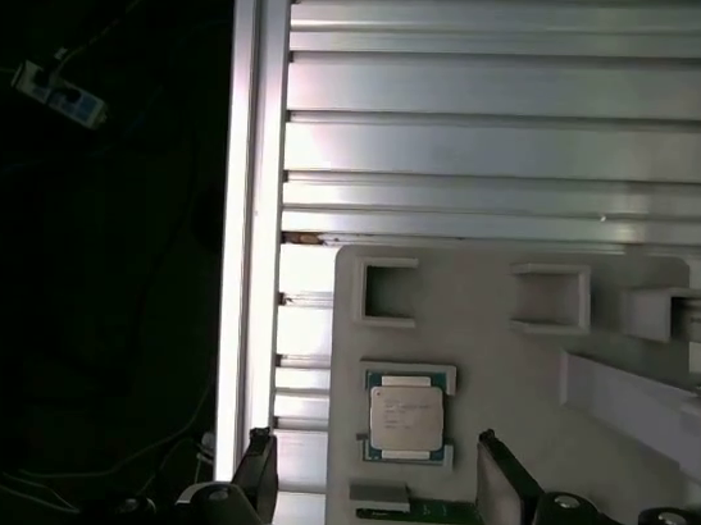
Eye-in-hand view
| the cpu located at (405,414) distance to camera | 11.8 in. |
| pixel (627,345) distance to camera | 12.4 in. |
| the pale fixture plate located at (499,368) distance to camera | 12.4 in. |
